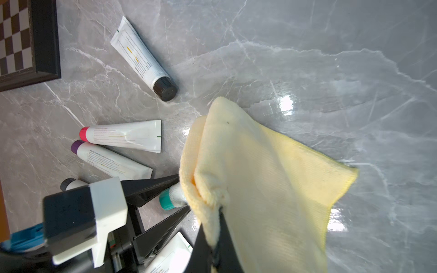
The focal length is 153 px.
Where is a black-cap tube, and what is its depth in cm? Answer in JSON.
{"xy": [140, 61], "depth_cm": 22.6}
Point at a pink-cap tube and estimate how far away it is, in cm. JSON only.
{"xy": [125, 135], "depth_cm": 25.4}
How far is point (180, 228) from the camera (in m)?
0.249
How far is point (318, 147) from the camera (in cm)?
17.4
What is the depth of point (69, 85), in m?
0.332
